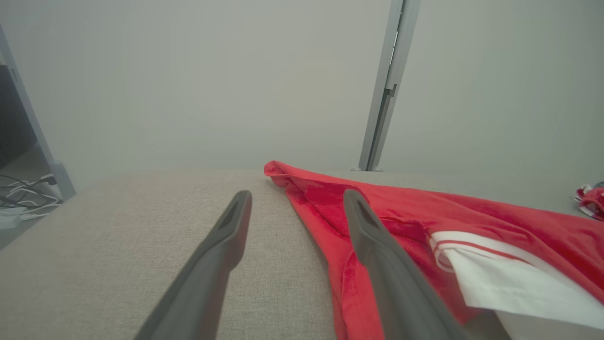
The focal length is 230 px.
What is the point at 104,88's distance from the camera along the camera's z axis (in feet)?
1.872

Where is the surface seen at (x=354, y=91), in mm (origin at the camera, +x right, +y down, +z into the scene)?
(149, -200, 637)

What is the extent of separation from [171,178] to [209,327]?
14.92 inches

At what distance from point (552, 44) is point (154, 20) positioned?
3.428 feet

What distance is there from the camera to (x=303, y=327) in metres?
0.183

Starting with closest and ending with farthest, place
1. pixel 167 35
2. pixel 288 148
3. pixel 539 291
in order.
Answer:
pixel 539 291 < pixel 167 35 < pixel 288 148

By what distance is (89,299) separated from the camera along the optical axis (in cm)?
19.3

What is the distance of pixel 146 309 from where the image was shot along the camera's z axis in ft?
0.618

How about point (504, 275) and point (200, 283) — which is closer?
point (200, 283)

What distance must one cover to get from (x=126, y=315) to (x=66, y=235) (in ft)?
0.531

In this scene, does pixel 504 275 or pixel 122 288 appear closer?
pixel 504 275

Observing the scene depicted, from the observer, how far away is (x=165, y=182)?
1.229 ft

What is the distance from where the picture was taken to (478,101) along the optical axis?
66.9cm

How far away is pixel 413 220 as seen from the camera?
229 mm

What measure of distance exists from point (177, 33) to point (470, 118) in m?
0.838

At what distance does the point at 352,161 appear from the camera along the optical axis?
0.734 metres

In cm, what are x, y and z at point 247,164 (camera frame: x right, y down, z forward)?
(-16.1, 0.0, 70.5)

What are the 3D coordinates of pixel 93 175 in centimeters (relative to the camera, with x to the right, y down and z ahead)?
(-62.1, 3.3, 67.9)

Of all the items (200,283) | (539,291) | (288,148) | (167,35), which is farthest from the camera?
(288,148)

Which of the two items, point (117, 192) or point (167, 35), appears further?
point (167, 35)

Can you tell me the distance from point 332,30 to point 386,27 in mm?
138

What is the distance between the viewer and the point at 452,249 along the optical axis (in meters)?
0.192

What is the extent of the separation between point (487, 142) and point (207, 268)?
3.013 feet
